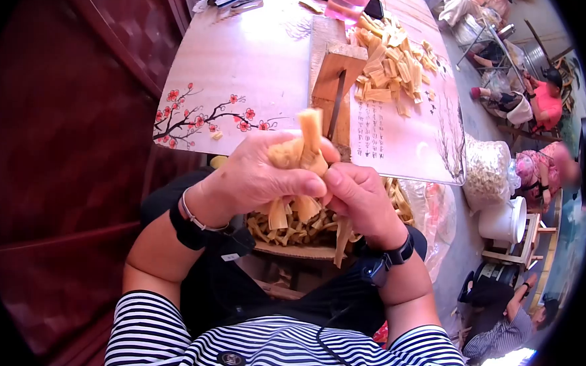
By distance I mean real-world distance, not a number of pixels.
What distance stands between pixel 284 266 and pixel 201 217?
621 mm

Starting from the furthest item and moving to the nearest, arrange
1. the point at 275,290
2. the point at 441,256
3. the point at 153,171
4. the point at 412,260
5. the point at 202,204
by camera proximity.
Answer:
the point at 441,256, the point at 275,290, the point at 153,171, the point at 412,260, the point at 202,204

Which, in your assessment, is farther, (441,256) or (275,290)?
(441,256)

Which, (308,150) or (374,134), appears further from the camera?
(374,134)

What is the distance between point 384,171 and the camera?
30.0 centimetres

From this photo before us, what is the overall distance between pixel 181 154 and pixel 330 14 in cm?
59.2

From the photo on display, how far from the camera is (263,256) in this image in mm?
740

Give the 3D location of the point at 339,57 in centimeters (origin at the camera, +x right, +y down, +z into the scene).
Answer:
(4.6, -12.0, 16.8)

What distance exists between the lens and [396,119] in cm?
30.7

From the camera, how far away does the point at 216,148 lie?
0.264m

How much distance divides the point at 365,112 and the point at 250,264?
642mm

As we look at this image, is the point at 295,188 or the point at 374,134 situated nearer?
the point at 295,188

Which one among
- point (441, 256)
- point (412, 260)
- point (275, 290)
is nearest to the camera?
point (412, 260)

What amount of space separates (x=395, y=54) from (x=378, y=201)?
261 mm

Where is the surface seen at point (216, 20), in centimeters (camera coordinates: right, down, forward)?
(-13.7, -29.1, 26.3)

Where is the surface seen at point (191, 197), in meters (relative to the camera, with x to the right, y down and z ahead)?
(-0.108, 0.017, 0.200)

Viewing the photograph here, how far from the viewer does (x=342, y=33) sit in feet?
0.895

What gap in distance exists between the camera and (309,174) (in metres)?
0.168

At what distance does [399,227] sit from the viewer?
231 mm

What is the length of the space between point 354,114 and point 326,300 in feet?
1.216

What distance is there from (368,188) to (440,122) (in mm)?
281

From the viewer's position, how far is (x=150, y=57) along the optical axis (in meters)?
0.275

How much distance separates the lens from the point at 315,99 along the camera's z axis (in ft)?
0.862
